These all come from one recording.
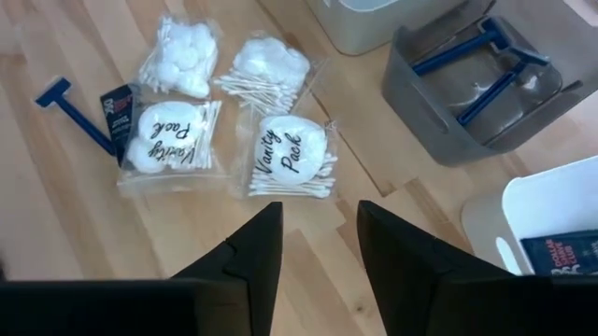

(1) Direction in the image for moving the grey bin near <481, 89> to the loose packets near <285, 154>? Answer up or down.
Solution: Down.
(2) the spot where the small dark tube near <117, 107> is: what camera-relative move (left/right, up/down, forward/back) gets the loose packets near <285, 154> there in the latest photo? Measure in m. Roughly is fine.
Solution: Left: 0.18 m, up: 0.05 m, forward: 0.03 m.
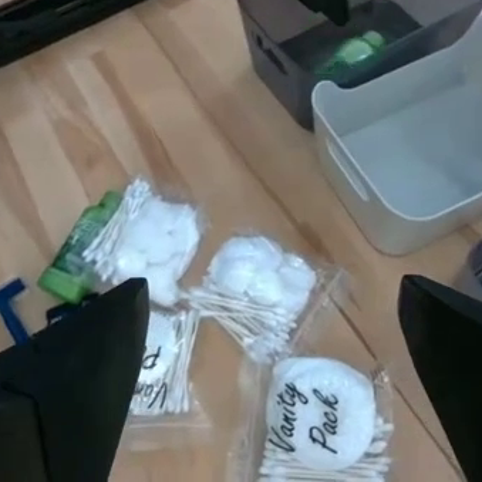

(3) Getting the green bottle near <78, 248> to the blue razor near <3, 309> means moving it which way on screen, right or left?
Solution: Left.
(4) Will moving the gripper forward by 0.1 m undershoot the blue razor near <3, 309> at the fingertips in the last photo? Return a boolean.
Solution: True
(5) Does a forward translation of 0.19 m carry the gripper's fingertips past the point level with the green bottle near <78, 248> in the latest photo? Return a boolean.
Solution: False
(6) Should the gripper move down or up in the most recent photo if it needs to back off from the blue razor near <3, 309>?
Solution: Up.
